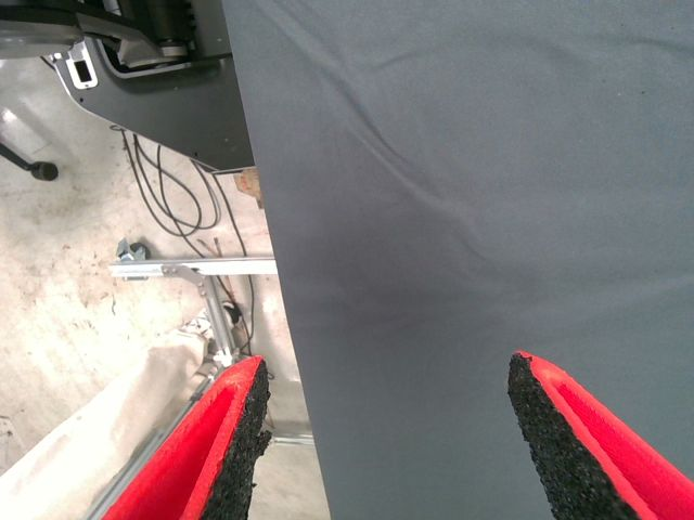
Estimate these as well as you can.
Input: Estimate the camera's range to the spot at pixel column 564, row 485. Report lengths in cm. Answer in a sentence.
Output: The spot at pixel column 564, row 485 sits 7.3 centimetres from the camera.
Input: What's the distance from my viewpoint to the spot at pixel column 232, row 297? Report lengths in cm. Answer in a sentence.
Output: From the viewpoint of this photo, the spot at pixel column 232, row 297 is 143.6 centimetres away.
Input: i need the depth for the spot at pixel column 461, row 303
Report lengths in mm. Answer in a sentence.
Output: From the lens, the spot at pixel column 461, row 303 is about 264 millimetres away.
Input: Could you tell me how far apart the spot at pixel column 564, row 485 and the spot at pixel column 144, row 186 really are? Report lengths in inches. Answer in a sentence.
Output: distance from the spot at pixel column 564, row 485 to the spot at pixel column 144, row 186 is roughly 59.0 inches
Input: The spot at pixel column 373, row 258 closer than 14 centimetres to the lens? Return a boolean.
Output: False
